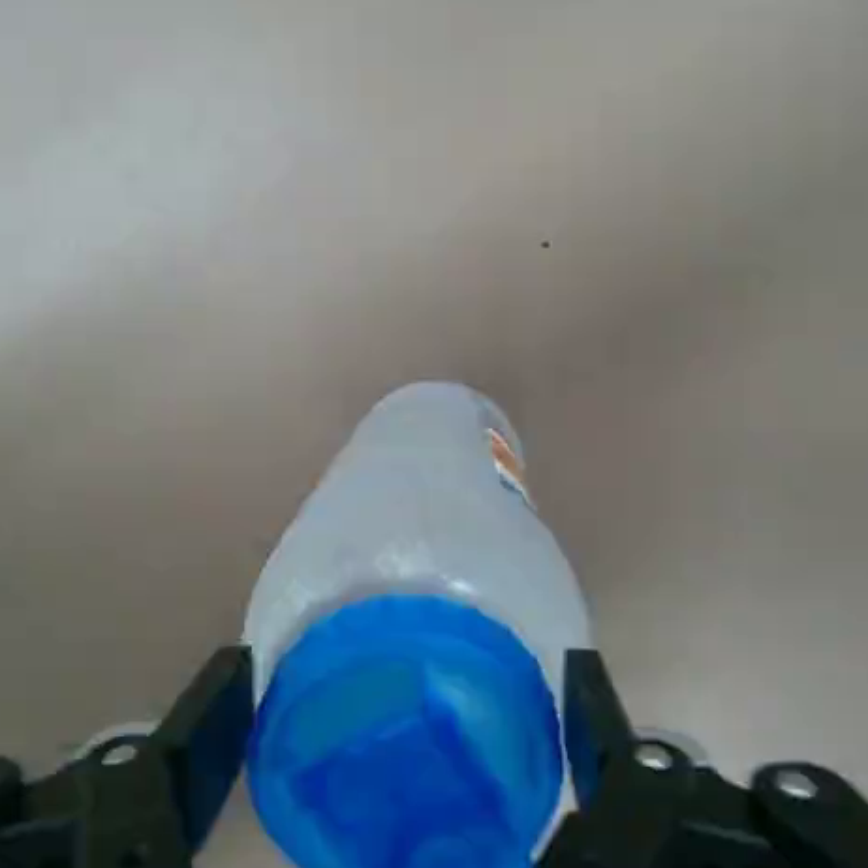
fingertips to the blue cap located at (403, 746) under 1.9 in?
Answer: Yes.
